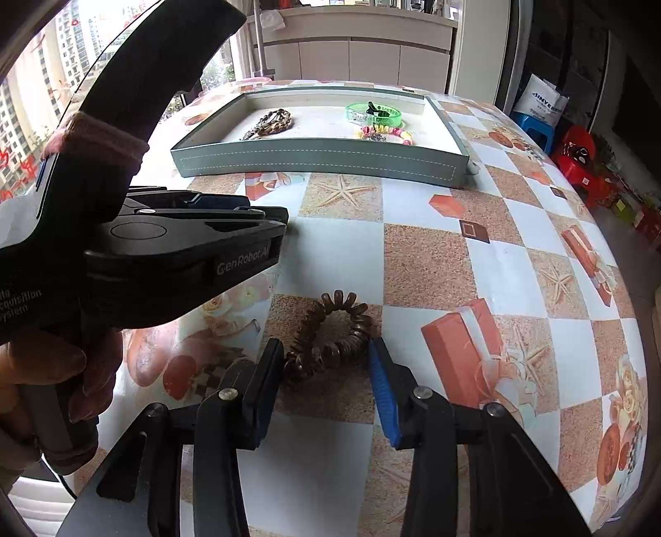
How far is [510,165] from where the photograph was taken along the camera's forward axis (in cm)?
23.7

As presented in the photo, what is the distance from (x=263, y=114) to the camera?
320mm

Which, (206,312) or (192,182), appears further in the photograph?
(192,182)

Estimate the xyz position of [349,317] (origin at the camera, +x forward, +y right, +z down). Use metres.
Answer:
(0.138, 0.014, 0.019)

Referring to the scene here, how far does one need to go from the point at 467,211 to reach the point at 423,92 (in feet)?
1.398

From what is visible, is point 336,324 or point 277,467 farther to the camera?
point 336,324

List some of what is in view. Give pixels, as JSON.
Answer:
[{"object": "brown coil bracelet", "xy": [330, 335]}]

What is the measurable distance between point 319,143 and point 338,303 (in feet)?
0.448

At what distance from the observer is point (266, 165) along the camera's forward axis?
213 mm

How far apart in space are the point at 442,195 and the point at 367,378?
16.7cm

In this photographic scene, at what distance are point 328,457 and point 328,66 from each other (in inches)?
65.66

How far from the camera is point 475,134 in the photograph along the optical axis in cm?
28.5

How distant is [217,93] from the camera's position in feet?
1.400

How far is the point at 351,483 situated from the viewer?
9.0 cm

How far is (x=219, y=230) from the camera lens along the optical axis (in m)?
0.100

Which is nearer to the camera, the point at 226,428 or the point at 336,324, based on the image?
the point at 226,428

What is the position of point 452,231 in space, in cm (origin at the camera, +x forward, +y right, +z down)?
(17.2, 9.7, -3.9)

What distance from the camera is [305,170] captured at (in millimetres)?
215
